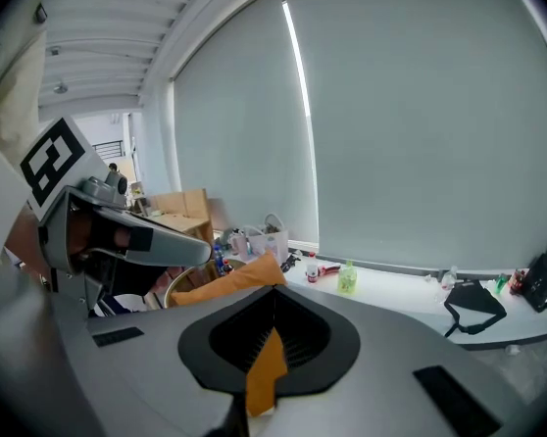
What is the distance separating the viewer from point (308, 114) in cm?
72.3

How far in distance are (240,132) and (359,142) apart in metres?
0.843

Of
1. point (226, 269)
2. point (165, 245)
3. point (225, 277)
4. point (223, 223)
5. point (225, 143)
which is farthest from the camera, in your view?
point (223, 223)

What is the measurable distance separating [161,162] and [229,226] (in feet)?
4.284

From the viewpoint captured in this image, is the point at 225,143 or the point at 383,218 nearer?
the point at 383,218

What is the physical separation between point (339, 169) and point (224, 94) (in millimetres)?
1112

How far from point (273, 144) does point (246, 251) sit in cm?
82.9

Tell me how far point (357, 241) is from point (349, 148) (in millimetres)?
518

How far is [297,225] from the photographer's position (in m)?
1.062

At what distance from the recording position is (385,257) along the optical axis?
709mm

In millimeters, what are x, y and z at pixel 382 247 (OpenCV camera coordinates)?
(607, 170, 705)

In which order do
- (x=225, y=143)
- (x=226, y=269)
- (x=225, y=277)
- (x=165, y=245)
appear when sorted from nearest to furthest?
(x=165, y=245) < (x=225, y=277) < (x=226, y=269) < (x=225, y=143)

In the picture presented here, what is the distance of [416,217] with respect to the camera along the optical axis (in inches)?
22.08

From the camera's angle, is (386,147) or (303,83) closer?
(386,147)

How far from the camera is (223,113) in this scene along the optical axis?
1.038m

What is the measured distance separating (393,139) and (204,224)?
144.6 cm

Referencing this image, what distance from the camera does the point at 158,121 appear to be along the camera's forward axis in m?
1.368

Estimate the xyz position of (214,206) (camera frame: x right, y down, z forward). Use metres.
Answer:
(-0.611, -0.122, 1.465)

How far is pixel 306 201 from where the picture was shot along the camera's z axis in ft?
3.125

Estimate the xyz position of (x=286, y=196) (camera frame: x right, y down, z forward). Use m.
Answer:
(0.092, -0.154, 1.015)

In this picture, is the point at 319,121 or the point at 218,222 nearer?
the point at 319,121

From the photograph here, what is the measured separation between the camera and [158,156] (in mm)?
1590

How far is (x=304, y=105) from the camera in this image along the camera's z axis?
716mm
